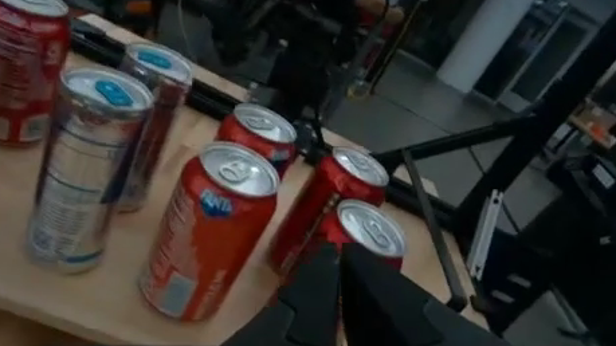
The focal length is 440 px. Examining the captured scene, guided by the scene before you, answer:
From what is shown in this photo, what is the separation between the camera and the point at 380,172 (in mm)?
384

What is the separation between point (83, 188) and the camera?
26.1 cm

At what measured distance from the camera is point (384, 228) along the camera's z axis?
0.300 metres

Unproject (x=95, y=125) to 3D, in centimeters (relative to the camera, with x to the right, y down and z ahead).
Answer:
(-11.9, -2.7, 24.2)

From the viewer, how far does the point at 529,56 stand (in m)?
4.419

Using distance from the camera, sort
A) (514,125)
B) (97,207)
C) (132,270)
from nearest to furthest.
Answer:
(97,207) < (132,270) < (514,125)

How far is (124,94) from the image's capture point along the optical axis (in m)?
0.260

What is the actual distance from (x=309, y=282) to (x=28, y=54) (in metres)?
0.351

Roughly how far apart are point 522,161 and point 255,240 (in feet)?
1.933

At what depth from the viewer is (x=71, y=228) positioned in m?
0.276

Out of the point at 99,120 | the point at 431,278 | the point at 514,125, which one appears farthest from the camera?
the point at 514,125

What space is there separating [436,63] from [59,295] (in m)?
4.779

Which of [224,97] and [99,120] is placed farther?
[224,97]

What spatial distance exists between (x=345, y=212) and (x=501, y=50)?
4782 millimetres

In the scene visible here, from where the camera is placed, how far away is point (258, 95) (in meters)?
0.704

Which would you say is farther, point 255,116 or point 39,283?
point 255,116

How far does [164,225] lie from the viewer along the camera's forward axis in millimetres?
282

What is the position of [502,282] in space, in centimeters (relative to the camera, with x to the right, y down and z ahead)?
(37.9, 21.3, 83.9)

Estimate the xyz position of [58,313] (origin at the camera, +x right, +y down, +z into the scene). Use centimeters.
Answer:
(-16.3, 9.1, 27.6)

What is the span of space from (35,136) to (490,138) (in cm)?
63.3

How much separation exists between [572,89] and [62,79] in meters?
0.686

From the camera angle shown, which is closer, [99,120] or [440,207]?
[99,120]

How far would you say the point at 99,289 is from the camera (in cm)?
30.6
